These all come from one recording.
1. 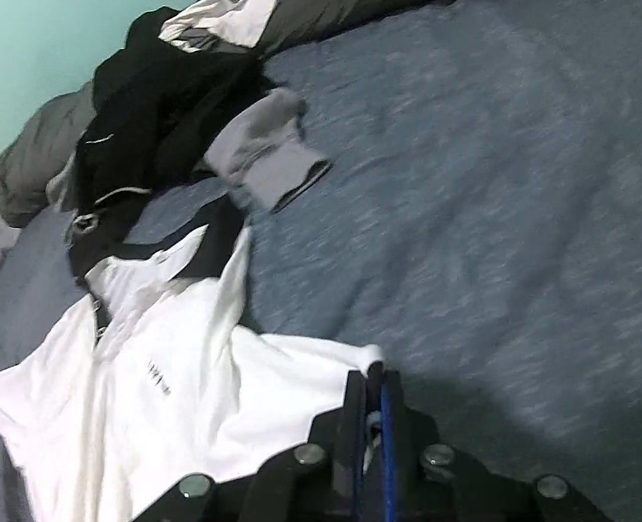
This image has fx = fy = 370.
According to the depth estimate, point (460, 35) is 41 cm from the camera.
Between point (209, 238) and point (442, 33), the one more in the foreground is point (209, 238).
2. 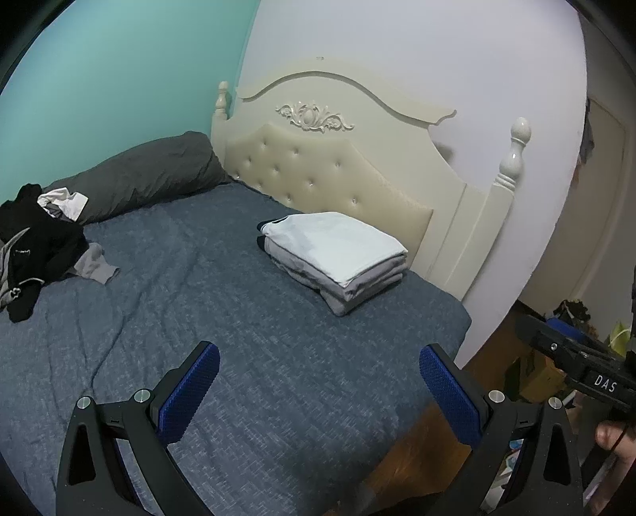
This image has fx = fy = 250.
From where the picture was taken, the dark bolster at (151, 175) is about 81 cm away.
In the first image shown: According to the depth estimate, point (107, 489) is 24 cm from the camera.
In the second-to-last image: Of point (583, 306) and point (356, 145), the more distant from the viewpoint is point (356, 145).
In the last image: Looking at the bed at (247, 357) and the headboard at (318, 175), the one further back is the headboard.
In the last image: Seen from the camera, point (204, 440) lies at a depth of 29 cm.
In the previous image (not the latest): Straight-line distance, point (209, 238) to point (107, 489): 25 cm.
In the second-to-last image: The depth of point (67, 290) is 49 cm.
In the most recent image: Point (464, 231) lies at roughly 62 cm from the camera.
